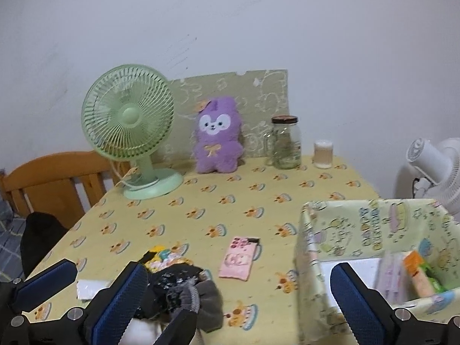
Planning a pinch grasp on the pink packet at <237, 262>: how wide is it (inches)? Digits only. 1.6
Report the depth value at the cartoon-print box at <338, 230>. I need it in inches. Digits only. 10.3
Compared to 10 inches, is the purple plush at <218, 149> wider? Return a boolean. False
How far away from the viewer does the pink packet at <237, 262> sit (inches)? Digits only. 12.4
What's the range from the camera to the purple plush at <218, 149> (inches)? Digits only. 24.5
